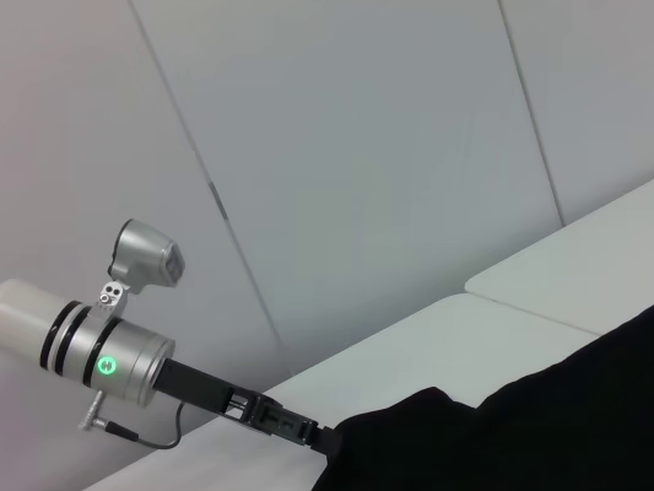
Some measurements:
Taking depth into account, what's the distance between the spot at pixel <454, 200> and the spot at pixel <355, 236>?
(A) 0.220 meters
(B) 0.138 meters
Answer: (B)
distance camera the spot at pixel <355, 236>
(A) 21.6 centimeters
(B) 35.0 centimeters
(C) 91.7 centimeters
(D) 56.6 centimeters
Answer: (C)
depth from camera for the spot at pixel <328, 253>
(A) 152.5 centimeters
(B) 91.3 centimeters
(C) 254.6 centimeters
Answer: (B)
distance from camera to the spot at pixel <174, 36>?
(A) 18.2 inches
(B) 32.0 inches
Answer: (B)
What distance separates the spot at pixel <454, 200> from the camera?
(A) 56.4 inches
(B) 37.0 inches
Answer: (B)
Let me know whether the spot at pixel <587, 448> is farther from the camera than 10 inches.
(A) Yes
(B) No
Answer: (A)
